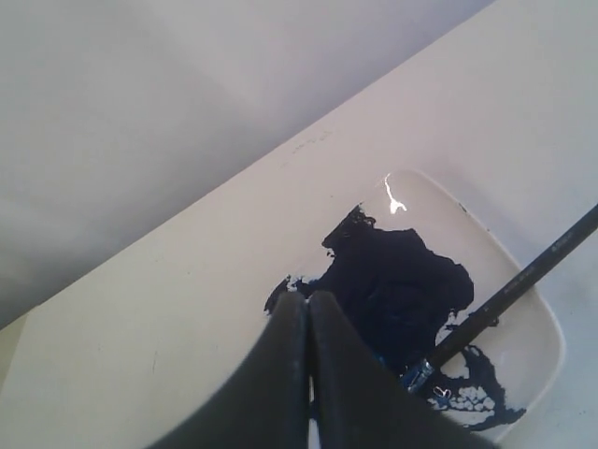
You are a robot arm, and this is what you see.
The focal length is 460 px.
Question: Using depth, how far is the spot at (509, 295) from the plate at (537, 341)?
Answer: The spot at (509, 295) and the plate at (537, 341) are 1.3in apart.

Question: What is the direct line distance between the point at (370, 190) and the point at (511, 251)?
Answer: The 3D distance between the point at (370, 190) and the point at (511, 251) comes to 6.6in.

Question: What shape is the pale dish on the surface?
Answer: It looks like a rectangle with rounded corners.

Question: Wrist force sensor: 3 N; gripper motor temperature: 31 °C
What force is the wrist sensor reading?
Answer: The wrist force sensor reads 3 N.

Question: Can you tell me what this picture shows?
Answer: A pale, shallow dish with a dark, ragged-edged patch in it and a long dark stick reaching across it sits on a light surface, with dark gripper parts in the foreground.

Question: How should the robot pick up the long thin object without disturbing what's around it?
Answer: Grip it by the end that sticks out and lift it slowly and gently.

